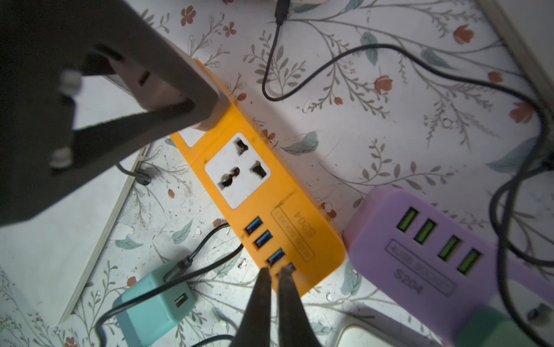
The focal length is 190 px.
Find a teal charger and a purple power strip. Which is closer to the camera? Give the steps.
Teal charger: pixel (149, 319), depth ≈ 13.9 cm
Purple power strip: pixel (422, 281), depth ≈ 9.7 cm
Compare the depths: 9.7 < 13.9
Closer: purple power strip
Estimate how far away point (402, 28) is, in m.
0.132
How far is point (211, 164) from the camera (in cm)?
12.5
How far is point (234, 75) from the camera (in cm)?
16.0
